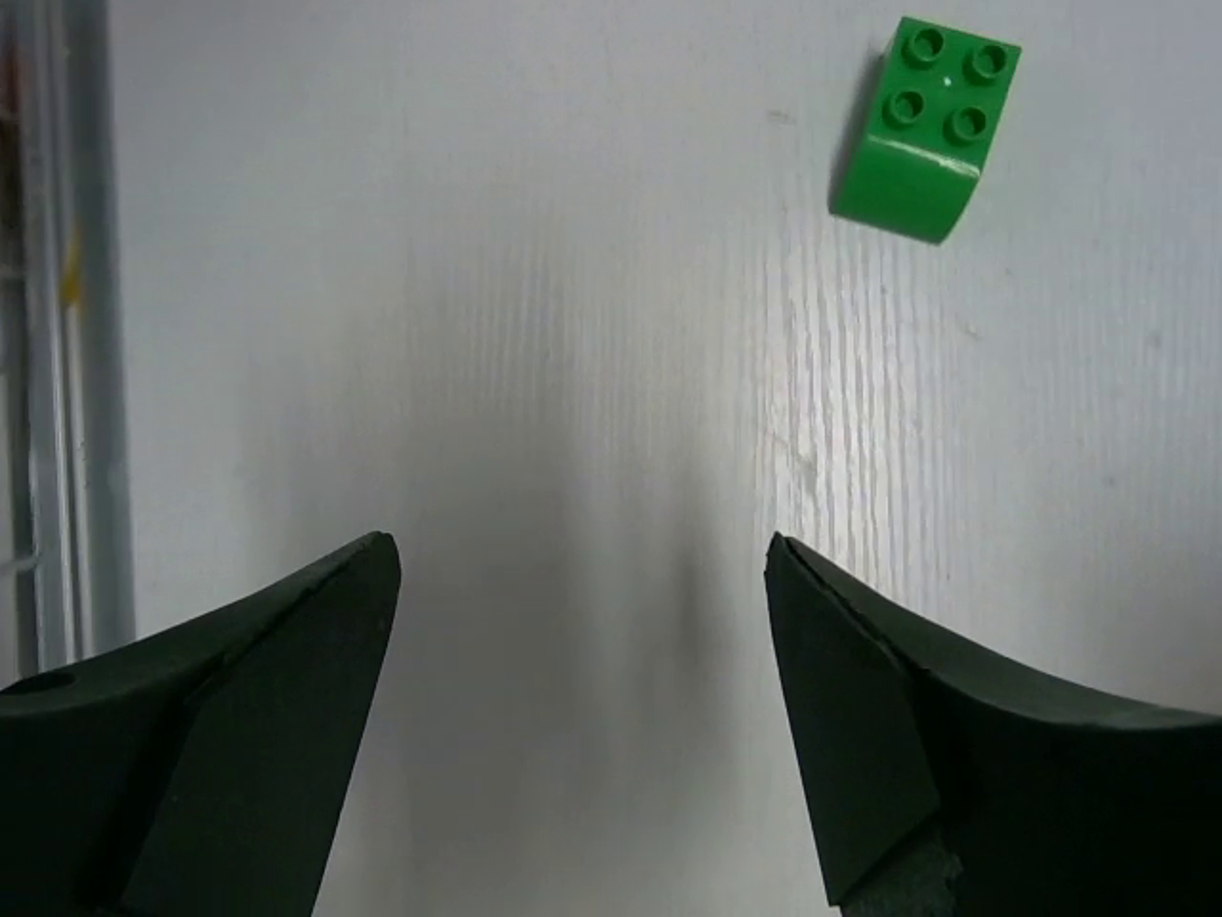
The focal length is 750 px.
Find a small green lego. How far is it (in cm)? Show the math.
Position in the image: (909, 180)
Edges: (869, 110), (988, 151)
Apparent span = √((988 - 869)² + (151 - 110)²) = 126 px
Real span ≈ 3.2 cm
Depth = focal length × real span / apparent span = 750 × 3.2 / 126 = 19.0 cm
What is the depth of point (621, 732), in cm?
22.2
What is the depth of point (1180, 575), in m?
0.207
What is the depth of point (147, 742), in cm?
7.1
